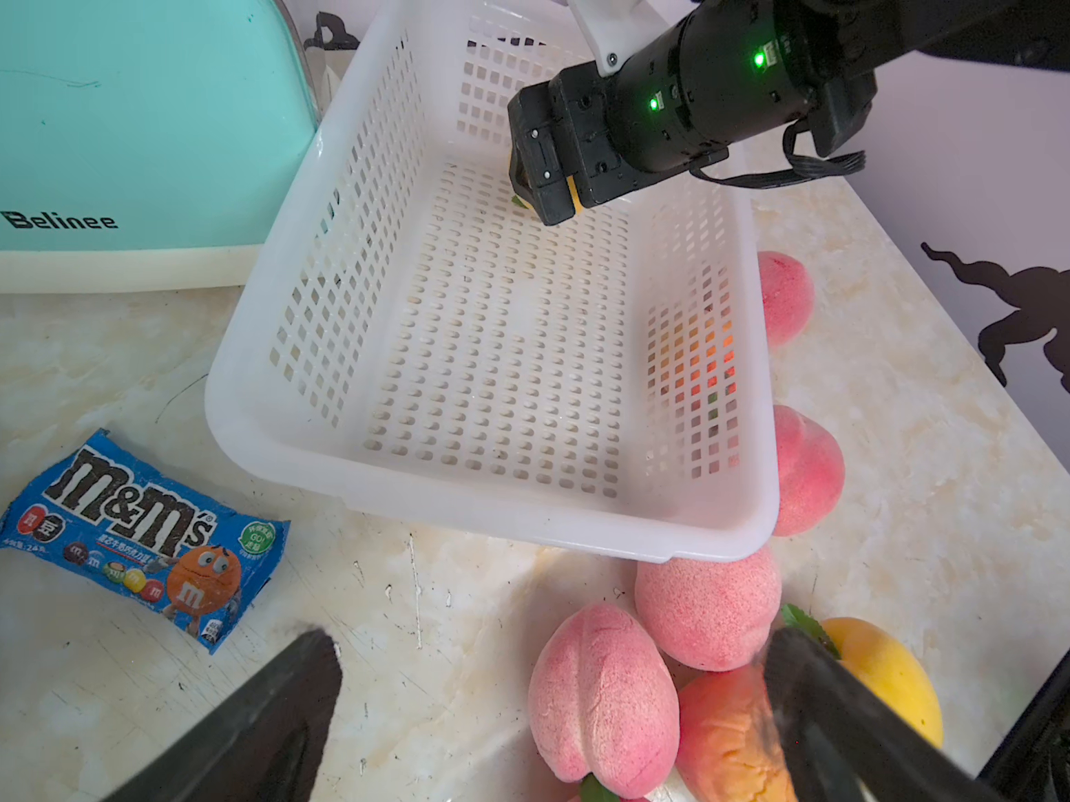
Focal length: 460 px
- Estimate the distance between the camera and the fuzzy pink round peach located at 603,701. Use a full sentence.
- As far as I can tell, the fuzzy pink round peach located at 603,701 is 20.9 cm from the camera.
- To pick up the fuzzy pink round peach located at 603,701, how wide is it across? Use a full sentence.
- From the image, the width of the fuzzy pink round peach located at 603,701 is estimated at 7.1 cm.
- Estimate the camera's range to the white basket located at 469,368. Use a full sentence.
- The distance from the camera to the white basket located at 469,368 is 32.1 cm.
